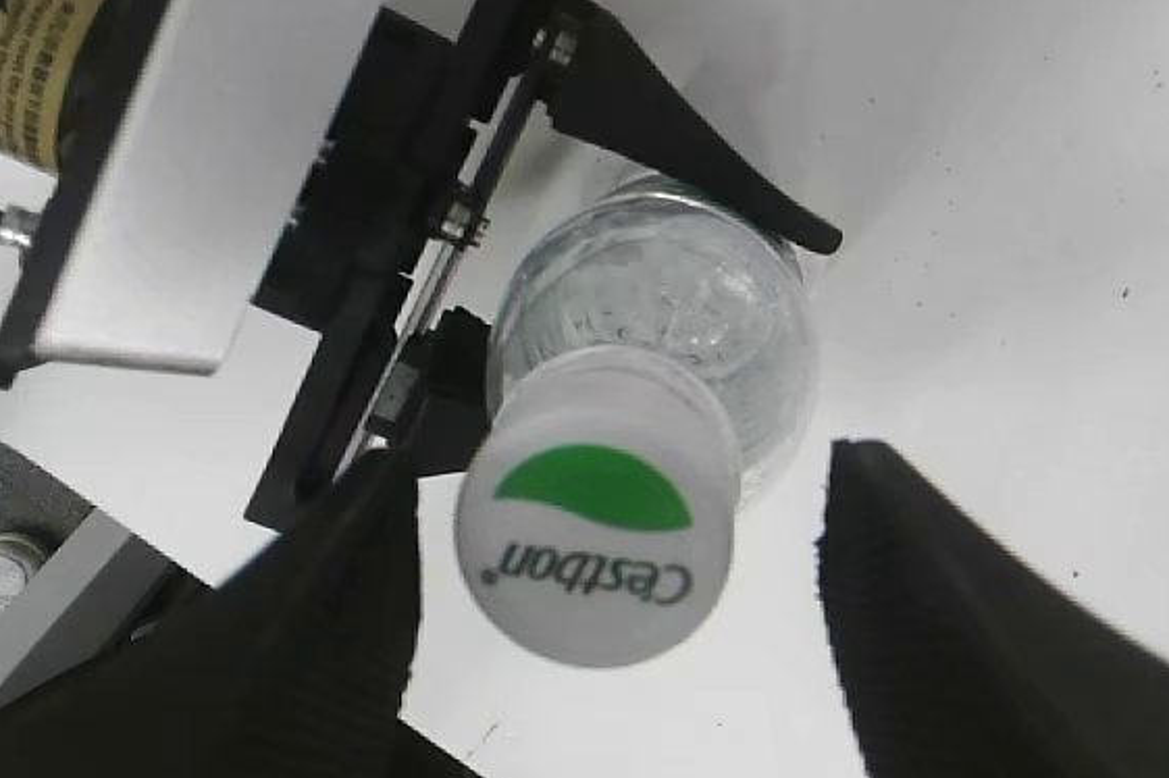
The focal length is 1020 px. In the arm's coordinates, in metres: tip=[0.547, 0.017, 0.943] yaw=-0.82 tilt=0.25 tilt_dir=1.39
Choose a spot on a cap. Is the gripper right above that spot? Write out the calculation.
Cap: at (598, 510)
Spot straight below the gripper: (623, 520)
Gap right in the picture ≈ -0.001 m
Gap up in the picture ≈ 0.006 m
Picture right, in the arm's axes = (cos(yaw), sin(yaw)) = (cos(-0.82), sin(-0.82)) = (0.682, -0.731)
Picture up, in the arm's axes = (-sin(yaw), cos(yaw)) = (0.731, 0.682)
Move = gap right × picture right + gap up × picture up = -0.001 × (0.682, -0.731) + 0.006 × (0.731, 0.682) = (0.004, 0.005) m
Goal = tip + move = (0.547, 0.017) + (0.004, 0.005) = (0.551, 0.022) m
Length of the move = √(0.004² + 0.005²) = 0.006 m
Lined up (within 0.02 m)? 0.006 < 0.02, so yes
